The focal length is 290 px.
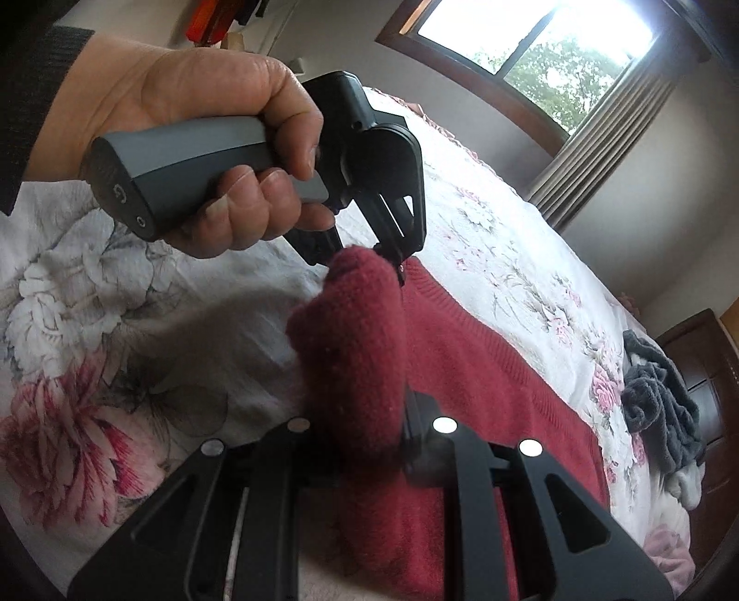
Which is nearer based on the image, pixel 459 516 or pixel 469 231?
pixel 459 516

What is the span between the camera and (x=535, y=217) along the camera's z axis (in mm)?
919

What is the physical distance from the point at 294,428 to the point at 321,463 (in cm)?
1.3

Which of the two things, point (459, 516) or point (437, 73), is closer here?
point (459, 516)

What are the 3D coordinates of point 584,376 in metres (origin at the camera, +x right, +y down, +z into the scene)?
(0.416, 0.140, 0.423)

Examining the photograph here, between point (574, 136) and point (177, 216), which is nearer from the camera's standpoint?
point (177, 216)

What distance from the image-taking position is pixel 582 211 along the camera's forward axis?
124.2 cm

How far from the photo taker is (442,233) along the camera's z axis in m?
0.477

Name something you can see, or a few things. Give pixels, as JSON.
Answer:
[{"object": "window", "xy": [545, 50]}]

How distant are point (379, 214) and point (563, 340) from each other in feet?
1.650

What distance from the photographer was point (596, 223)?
1234 millimetres

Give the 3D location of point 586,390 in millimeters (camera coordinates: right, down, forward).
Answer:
(399, 159, 394)

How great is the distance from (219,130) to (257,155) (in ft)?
0.075

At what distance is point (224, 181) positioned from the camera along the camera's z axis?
92mm

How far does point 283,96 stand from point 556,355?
0.522m

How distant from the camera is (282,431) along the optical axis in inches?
2.95

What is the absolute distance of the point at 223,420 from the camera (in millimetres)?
135

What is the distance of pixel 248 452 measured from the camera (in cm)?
6.8
